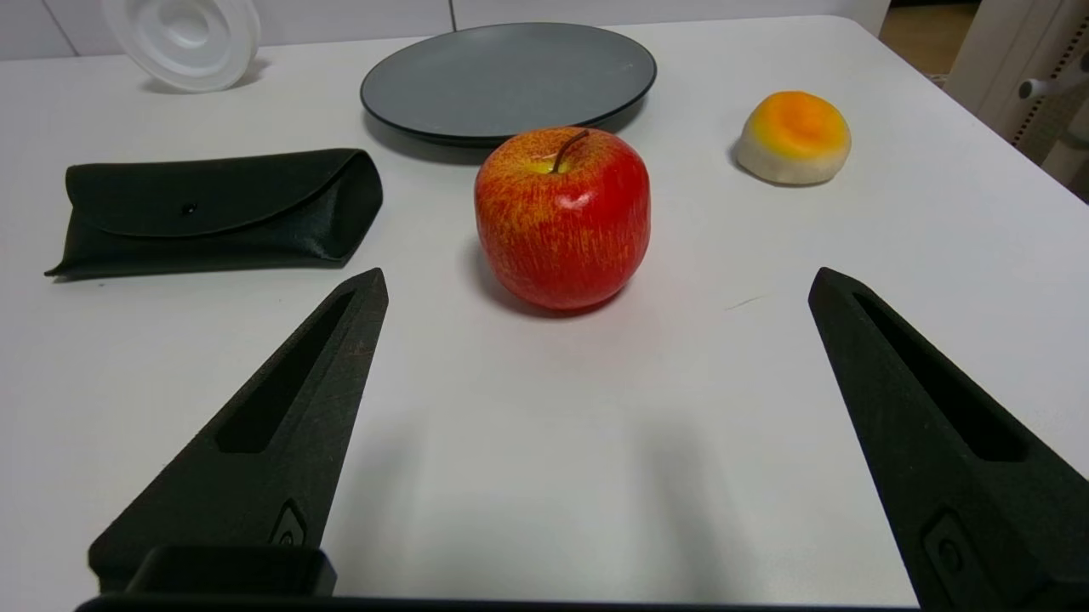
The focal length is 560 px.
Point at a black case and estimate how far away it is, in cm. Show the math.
Pixel: (212, 209)
Edges: (69, 221), (381, 206)
Size in pixels = √((381 - 69)² + (221 - 206)²) = 312 px
Physical size ≈ 16.9 cm
Distance = focal length · physical size / size in pixels = 560 · 16.9 / 312 = 30.3 cm
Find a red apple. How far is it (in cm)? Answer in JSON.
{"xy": [561, 217], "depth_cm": 21.9}
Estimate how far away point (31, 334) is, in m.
0.271
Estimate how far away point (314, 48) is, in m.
0.587
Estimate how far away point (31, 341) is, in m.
0.267
